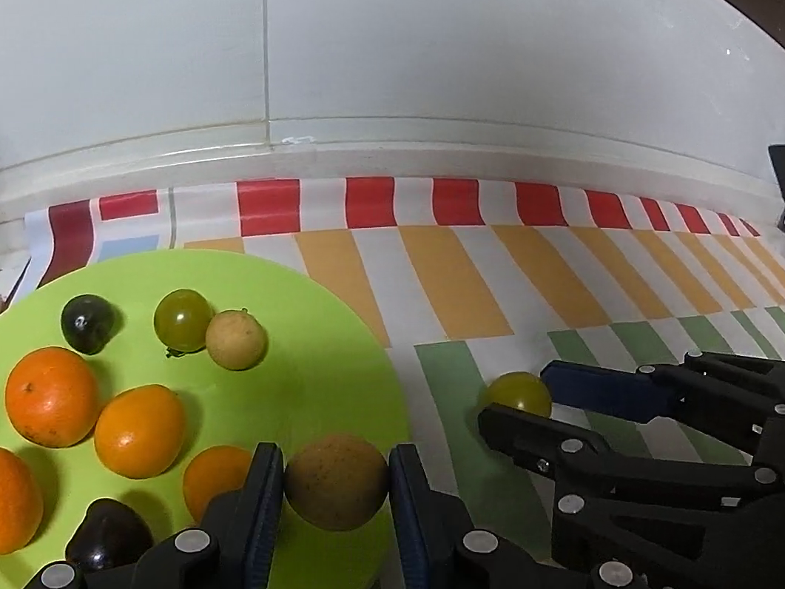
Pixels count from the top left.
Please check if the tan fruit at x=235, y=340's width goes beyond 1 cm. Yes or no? yes
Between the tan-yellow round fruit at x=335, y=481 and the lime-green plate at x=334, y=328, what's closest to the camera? the tan-yellow round fruit
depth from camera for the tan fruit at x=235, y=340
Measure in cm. 18.1 cm
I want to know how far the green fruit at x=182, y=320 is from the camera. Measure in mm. 187 mm
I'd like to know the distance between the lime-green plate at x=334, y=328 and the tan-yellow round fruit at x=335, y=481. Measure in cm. 9.6 cm
